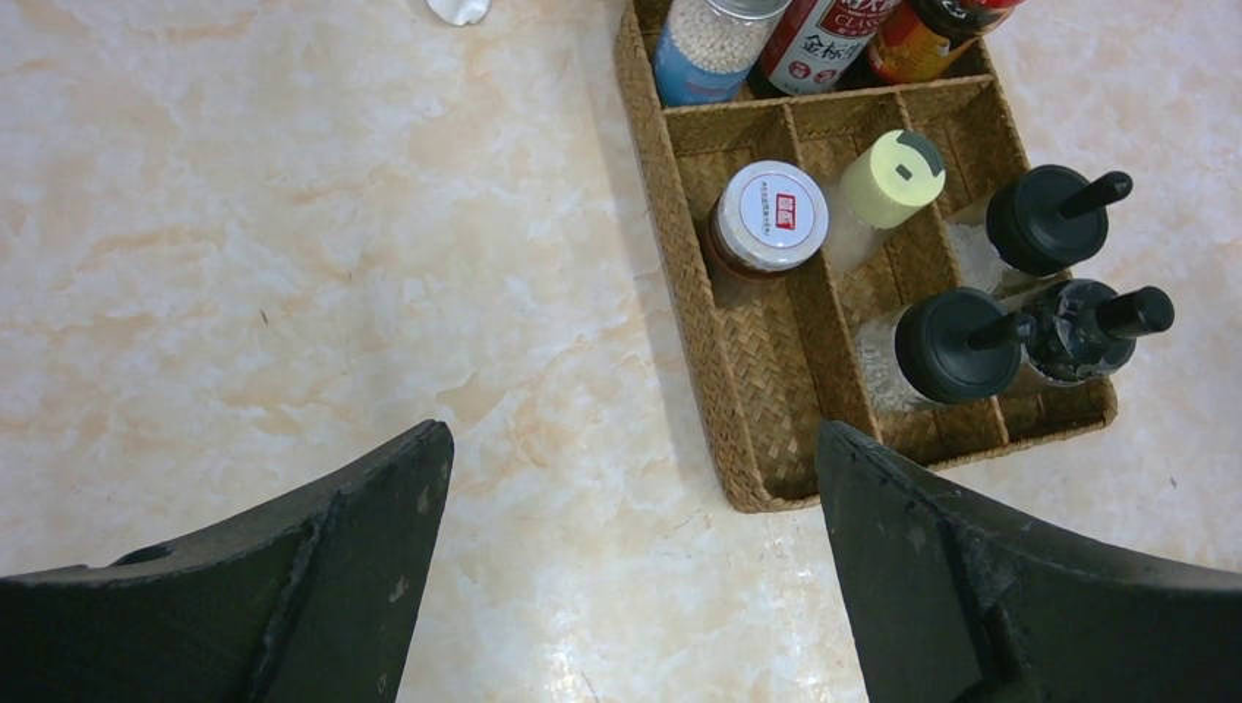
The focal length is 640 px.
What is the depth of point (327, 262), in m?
0.399
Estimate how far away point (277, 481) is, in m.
0.370
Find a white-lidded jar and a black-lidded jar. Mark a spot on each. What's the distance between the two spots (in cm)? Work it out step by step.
White-lidded jar: pixel (765, 230), depth ≈ 34.6 cm
Black-lidded jar: pixel (938, 350), depth ≈ 33.0 cm
Gap in the image plane ≈ 10.9 cm
Depth gap = 34.6 − 33.0 = 1.6 cm
Straight-line distance = √(gap in the image plane² + depth gap²) = √(10.9² + 1.6²) = 11.0 cm
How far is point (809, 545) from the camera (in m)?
0.416
